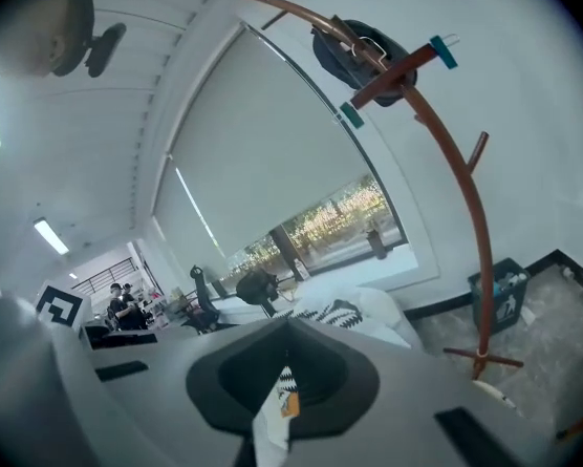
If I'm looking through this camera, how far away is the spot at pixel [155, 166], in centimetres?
approx. 172.1 centimetres
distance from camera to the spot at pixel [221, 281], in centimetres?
approx. 229.2 centimetres
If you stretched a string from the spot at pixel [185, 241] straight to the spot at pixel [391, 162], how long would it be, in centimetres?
approx. 259.9 centimetres
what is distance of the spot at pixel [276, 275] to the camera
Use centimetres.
approx. 161.2 centimetres
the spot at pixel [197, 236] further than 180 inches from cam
no
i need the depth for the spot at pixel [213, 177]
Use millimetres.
approx. 1417 millimetres
